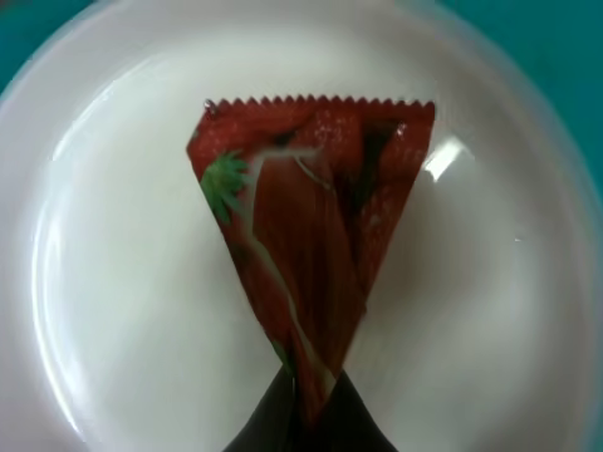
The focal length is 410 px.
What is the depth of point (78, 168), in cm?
13.6
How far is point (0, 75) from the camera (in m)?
0.139
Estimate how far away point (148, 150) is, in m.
0.132
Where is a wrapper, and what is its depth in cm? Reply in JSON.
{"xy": [307, 162], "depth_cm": 10.7}
